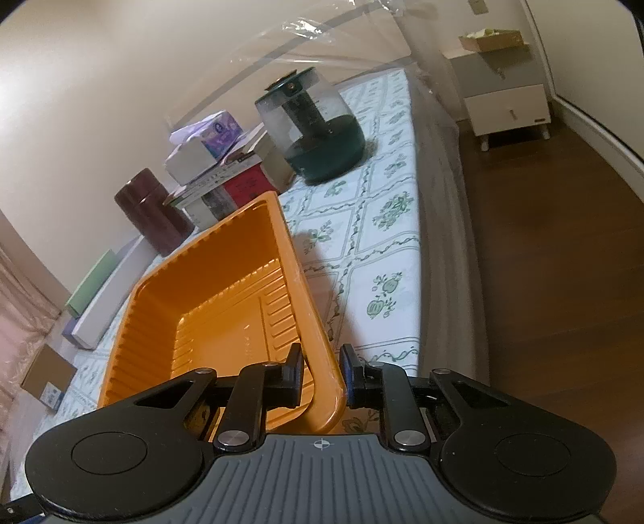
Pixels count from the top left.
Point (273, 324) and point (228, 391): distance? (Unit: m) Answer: ~0.167 metres.
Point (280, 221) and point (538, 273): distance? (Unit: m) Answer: ~0.780 metres.
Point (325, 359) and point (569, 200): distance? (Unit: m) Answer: ~1.127 metres.
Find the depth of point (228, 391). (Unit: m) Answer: ~0.084 metres.
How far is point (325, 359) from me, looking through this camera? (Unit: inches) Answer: ~4.3 inches.
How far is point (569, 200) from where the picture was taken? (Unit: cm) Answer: ~76.2 centimetres.
